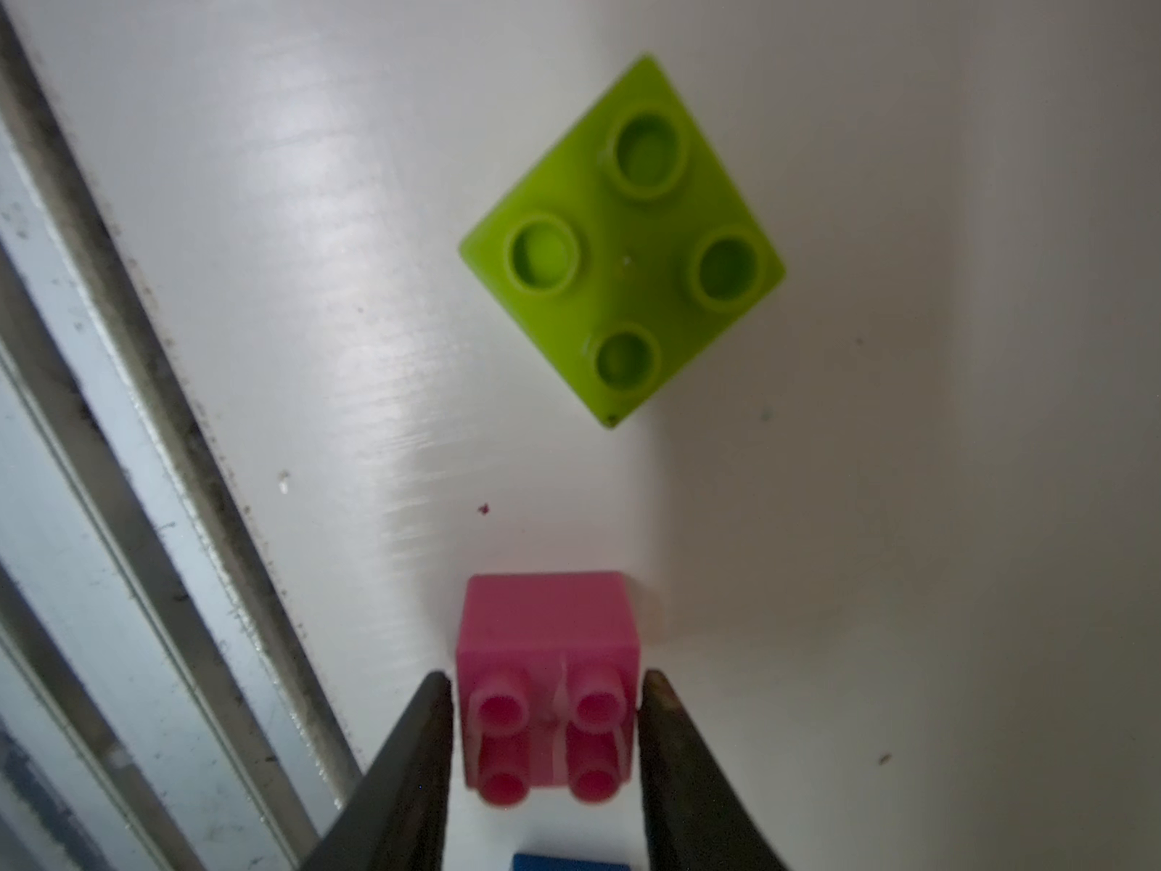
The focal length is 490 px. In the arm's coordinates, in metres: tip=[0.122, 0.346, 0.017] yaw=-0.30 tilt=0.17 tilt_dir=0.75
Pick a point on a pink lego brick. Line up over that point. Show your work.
Pink lego brick: pixel (548, 636)
Spot straight below the gripper: (542, 707)
Offset right in the picture ≈ 0.000 m
Offset up in the picture ≈ 0.019 m
Picture right, in the arm's axes = (cos(yaw), sin(yaw)) = (cos(-0.30), sin(-0.30)) = (0.955, -0.296)
Picture up, in the arm's axes = (-sin(yaw), cos(yaw)) = (0.296, 0.955)
Move = offset right · picture right + offset up · picture up = 0.000 · (0.955, -0.296) + 0.019 · (0.296, 0.955) = (0.006, 0.018) m
Goal = tip + move = (0.122, 0.346) + (0.006, 0.018) = (0.128, 0.364) m
Distance to move = √(0.006² + 0.018²) = 0.019 m
Lined up to begin with (within 0.02 m)? 0.019 < 0.02, so yes
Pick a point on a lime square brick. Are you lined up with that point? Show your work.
Lime square brick: pixel (621, 252)
Spot straight below the gripper: (542, 707)
Offset right in the picture ≈ 0.010 m
Offset up in the picture ≈ 0.079 m
Picture right, in the arm's axes = (cos(yaw), sin(yaw)) = (cos(-0.30), sin(-0.30)) = (0.955, -0.296)
Picture up, in the arm's axes = (-sin(yaw), cos(yaw)) = (0.296, 0.955)
Move = offset right · picture right + offset up · picture up = 0.010 · (0.955, -0.296) + 0.079 · (0.296, 0.955) = (0.033, 0.072) m
Goal = tip + move = (0.122, 0.346) + (0.033, 0.072) = (0.155, 0.418) m
Distance to move = √(0.033² + 0.072²) = 0.079 m
Lined up (within 0.02 m)? 0.079 ≥ 0.02, so no
